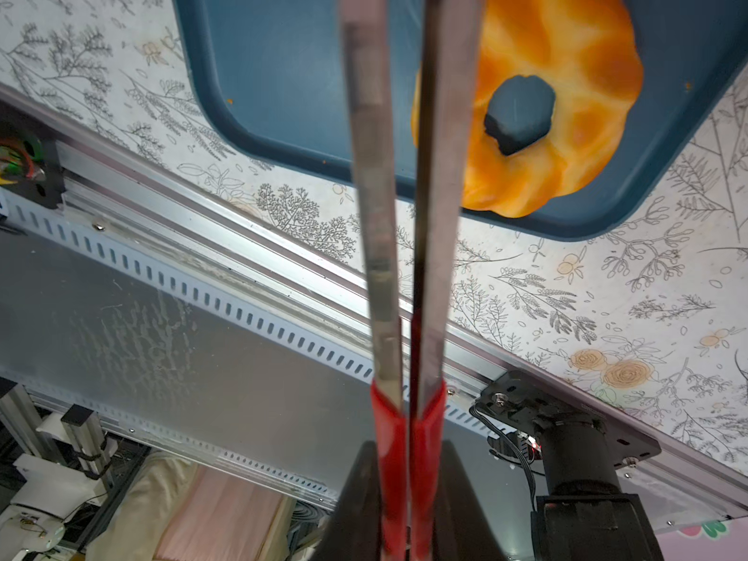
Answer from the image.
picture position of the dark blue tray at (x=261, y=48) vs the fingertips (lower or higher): Higher.
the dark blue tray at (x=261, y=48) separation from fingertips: 8.1 inches.
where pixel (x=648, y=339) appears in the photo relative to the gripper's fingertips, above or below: Above.
